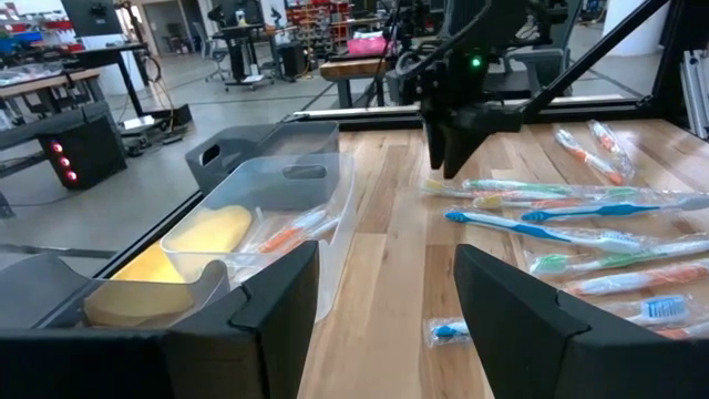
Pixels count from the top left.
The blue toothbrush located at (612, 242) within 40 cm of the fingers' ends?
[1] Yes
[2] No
[1]
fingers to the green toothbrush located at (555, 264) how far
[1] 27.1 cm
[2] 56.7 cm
[1]
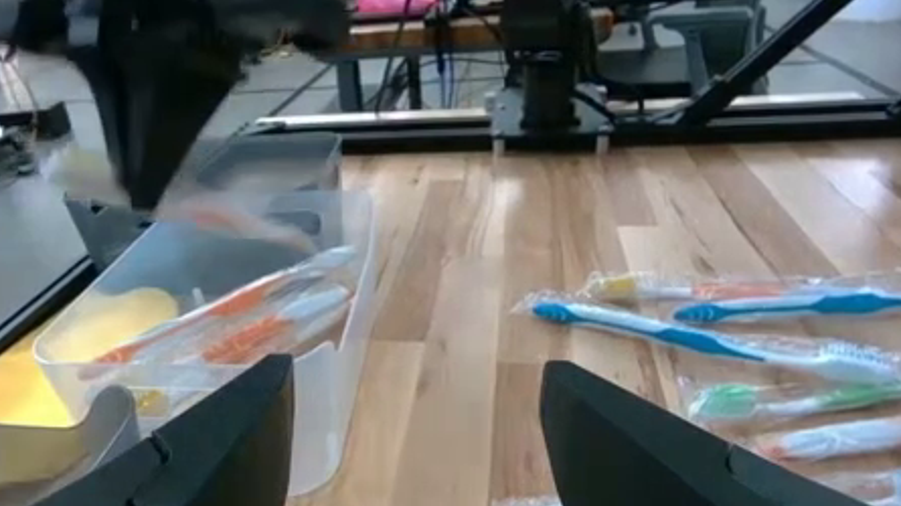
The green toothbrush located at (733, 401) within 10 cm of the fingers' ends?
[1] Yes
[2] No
[2]
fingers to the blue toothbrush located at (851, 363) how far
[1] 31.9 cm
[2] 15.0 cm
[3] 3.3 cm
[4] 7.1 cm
[1]
